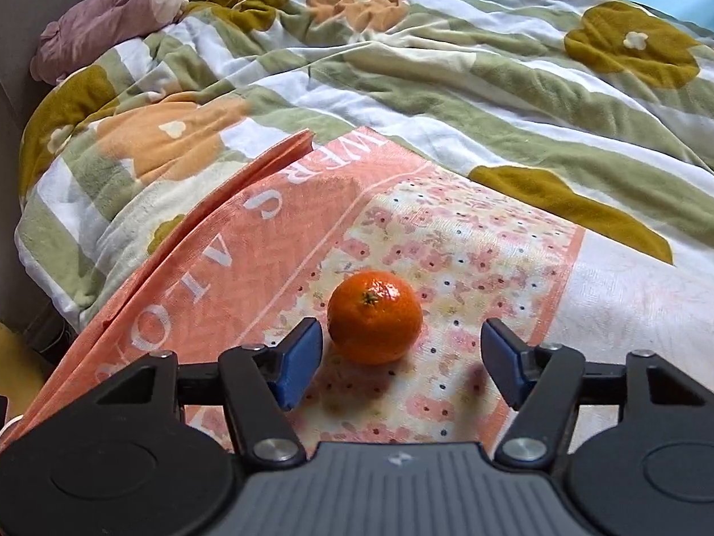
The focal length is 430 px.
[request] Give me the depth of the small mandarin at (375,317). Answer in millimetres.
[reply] 151 mm
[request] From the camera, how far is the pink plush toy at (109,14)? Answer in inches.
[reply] 26.8 in
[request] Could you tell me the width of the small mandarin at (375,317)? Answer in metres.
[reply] 0.037 m
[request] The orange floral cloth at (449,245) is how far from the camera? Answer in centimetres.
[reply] 20.4 cm
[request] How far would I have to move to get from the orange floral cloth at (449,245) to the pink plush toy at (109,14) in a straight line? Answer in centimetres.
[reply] 93.8 cm
